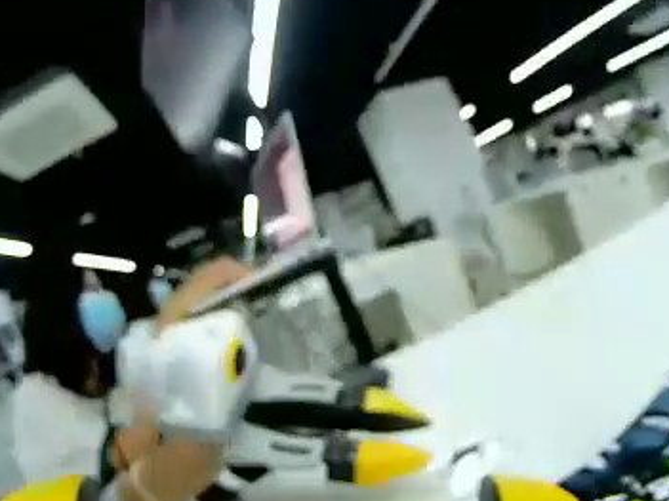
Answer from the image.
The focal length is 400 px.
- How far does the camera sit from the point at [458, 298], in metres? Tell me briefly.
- The z-distance from the camera to the point at [458, 298] is 2.137 metres.
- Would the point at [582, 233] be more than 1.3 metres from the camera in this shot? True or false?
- True
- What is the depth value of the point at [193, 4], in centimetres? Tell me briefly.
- Relative to the camera, the point at [193, 4] sits at a depth of 66.0 centimetres.
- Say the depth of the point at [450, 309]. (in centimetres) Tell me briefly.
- From the lens, the point at [450, 309] is about 212.0 centimetres away.
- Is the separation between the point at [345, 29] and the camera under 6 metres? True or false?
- True
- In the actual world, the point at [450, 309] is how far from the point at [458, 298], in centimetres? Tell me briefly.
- The straight-line distance between the point at [450, 309] and the point at [458, 298] is 7.8 centimetres.
